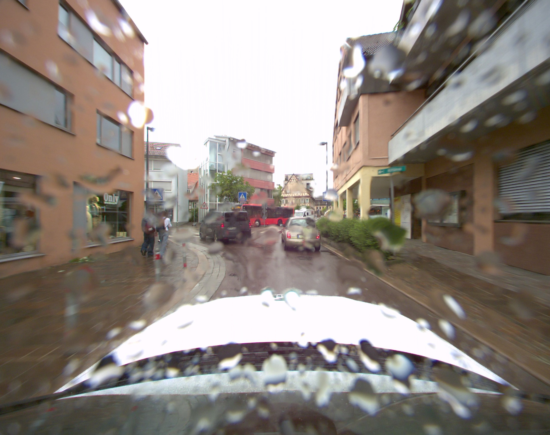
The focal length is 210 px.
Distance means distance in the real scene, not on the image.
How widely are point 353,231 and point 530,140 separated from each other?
4.72 meters

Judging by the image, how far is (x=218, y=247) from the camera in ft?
35.9

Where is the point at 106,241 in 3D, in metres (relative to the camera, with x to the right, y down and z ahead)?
(-7.06, 1.00, 8.41)

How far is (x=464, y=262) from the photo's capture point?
5.66 m

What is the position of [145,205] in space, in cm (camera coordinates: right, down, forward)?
(-678, -53, 1046)

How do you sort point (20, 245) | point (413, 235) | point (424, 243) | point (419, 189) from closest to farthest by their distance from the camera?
1. point (20, 245)
2. point (424, 243)
3. point (419, 189)
4. point (413, 235)

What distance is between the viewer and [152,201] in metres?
10.6

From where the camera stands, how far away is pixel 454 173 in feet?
23.8

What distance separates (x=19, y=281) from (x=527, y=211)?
1268 cm

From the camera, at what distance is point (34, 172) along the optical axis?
5719mm

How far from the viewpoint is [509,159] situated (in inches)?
215

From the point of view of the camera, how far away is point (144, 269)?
12.6 feet

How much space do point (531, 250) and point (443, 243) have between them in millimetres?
3241

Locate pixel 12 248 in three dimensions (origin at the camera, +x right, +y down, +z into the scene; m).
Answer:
(-7.30, 0.88, 5.64)

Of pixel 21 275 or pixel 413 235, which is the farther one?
pixel 413 235

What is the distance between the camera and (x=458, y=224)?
6.86m

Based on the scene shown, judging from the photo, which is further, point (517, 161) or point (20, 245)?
point (20, 245)

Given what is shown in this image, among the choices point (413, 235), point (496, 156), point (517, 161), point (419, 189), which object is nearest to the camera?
point (517, 161)

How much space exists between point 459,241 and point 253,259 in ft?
23.3

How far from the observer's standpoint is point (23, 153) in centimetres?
544

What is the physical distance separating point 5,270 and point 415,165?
552 inches

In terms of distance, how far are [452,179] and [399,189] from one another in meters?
4.52

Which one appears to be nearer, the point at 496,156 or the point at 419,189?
the point at 496,156
